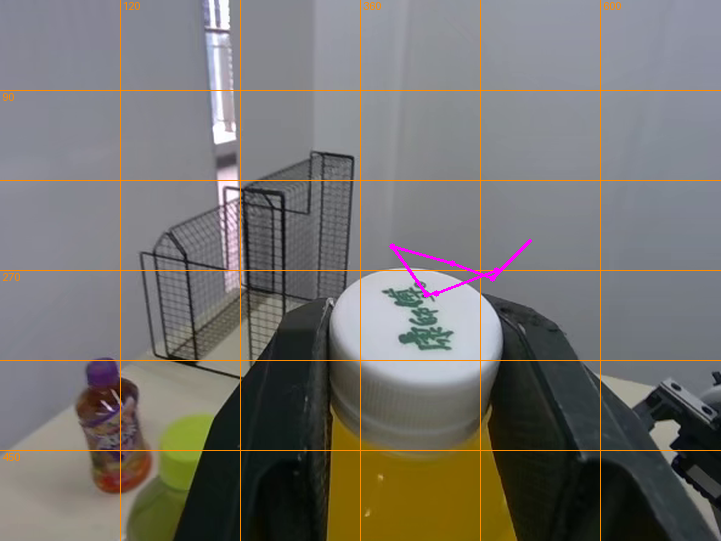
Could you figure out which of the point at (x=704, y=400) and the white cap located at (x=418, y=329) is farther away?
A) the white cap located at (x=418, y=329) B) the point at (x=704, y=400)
B) the point at (x=704, y=400)
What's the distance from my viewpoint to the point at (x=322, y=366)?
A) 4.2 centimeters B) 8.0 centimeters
B) 8.0 centimeters
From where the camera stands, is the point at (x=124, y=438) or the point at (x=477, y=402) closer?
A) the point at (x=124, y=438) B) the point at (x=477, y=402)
B) the point at (x=477, y=402)
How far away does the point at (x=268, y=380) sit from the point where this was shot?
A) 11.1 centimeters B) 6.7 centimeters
B) 6.7 centimeters
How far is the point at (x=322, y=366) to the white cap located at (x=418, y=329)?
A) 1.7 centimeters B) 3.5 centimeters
A) 1.7 centimeters
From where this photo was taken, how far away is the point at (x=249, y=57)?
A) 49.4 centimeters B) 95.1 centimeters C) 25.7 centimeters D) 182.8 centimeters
B) 95.1 centimeters
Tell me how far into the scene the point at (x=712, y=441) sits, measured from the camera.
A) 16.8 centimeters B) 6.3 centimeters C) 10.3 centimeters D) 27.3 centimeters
D) 27.3 centimeters
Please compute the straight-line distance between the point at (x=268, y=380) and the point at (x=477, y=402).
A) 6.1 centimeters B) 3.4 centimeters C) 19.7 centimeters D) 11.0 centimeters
B) 3.4 centimeters
